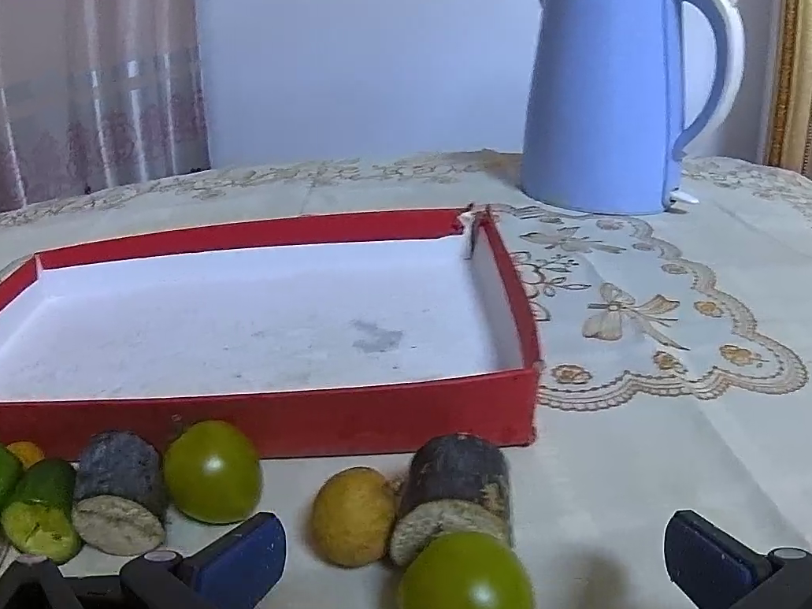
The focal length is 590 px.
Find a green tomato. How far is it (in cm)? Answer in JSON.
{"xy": [465, 597], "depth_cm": 13.8}
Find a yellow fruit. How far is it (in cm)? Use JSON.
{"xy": [352, 515], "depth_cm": 16.9}
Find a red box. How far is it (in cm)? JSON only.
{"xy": [150, 334], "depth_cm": 29.8}
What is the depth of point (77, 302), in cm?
33.3
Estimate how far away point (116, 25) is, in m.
0.941
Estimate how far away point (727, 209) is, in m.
0.538
